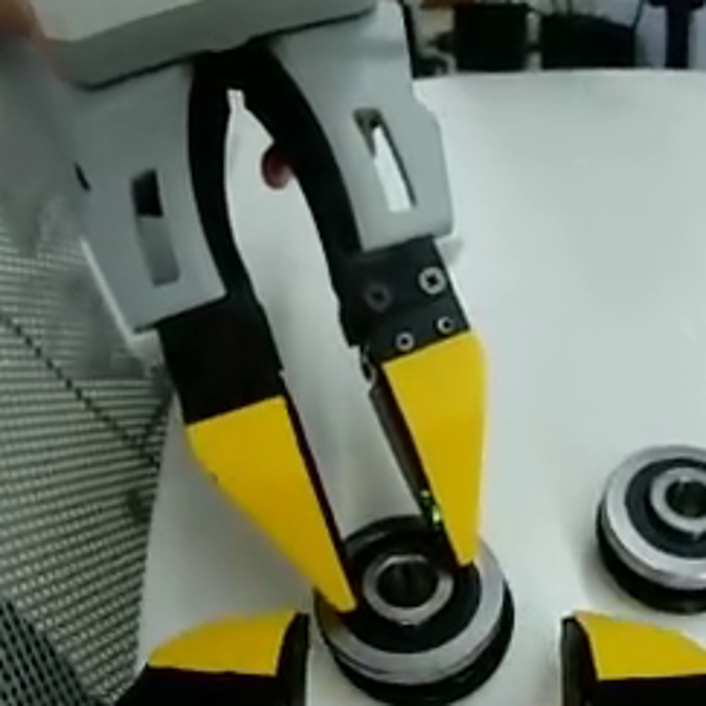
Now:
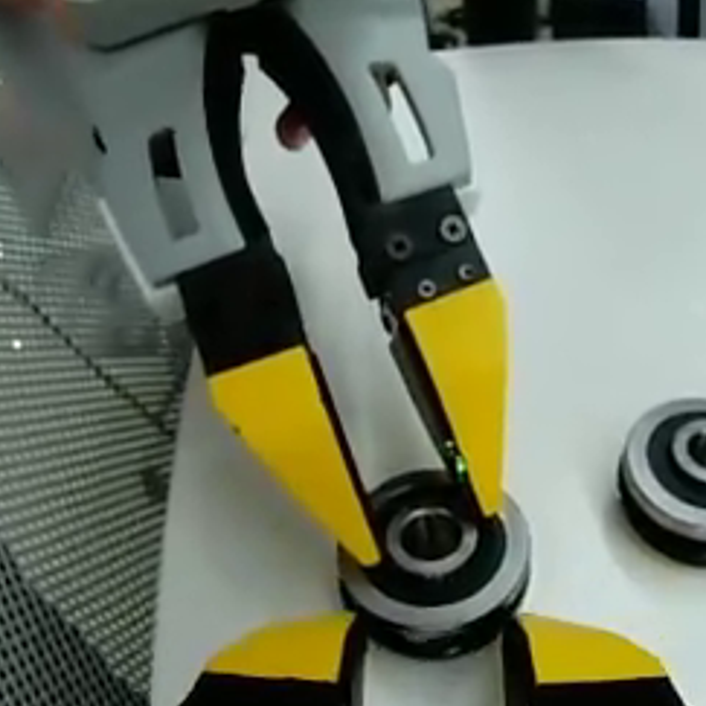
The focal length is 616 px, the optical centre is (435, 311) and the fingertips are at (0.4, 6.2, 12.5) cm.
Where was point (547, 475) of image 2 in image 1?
[525, 520]
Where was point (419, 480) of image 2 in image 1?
[396, 527]
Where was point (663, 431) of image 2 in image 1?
[642, 478]
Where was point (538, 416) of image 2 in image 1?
[518, 460]
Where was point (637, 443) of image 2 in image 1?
[616, 490]
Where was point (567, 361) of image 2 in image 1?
[548, 403]
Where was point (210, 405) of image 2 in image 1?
[189, 452]
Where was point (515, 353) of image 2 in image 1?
[493, 400]
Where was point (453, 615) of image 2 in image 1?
[430, 662]
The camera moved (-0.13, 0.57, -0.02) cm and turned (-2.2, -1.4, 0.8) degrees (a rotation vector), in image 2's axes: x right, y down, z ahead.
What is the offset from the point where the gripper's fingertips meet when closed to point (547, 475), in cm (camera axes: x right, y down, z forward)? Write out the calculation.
Match in image 1: (525, 520)
Lens distortion: too large to triangulate
Depth: about 16.0 cm
Right of the camera: about 3.0 cm
Down from the camera: about 4.4 cm
Offset = (right, down, depth) - fingertips = (3.0, 4.4, 16.0) - (0.4, 6.2, 12.5) = (2.6, -1.8, 3.5) cm
Is that point where the fingertips would close? no
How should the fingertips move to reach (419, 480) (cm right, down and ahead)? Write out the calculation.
Match in image 1: (396, 527)
Lens distortion: too large to triangulate
Depth: about 14.1 cm
Right of the camera = (x - centre x) * depth / focal length = (419 - 435) * 14.1 / 616 = -0.4 cm
Down from the camera = (y - centre y) * depth / focal length = (480 - 311) * 14.1 / 616 = 3.9 cm
Offset = (right, down, depth) - fingertips = (-0.4, 3.9, 14.1) - (0.4, 6.2, 12.5) = (-0.8, -2.3, 1.6) cm
Is that point where the fingertips would close? no
